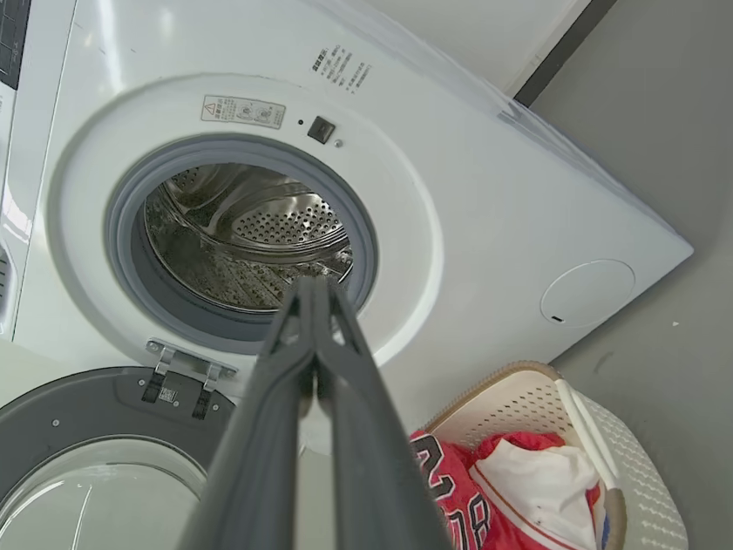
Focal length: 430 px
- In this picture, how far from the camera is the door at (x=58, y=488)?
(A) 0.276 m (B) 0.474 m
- B
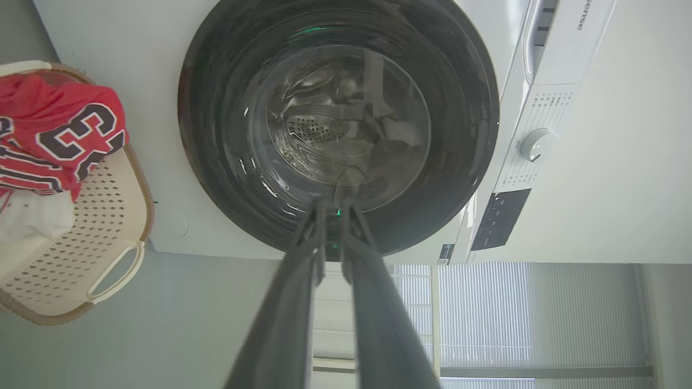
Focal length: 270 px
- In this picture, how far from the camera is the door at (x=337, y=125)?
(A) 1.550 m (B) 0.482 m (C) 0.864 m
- B
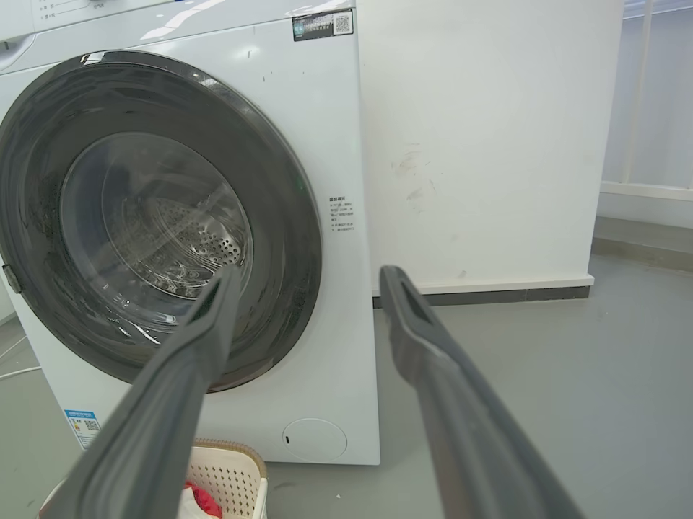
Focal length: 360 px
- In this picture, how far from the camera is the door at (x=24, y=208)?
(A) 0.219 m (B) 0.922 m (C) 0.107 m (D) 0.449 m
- D
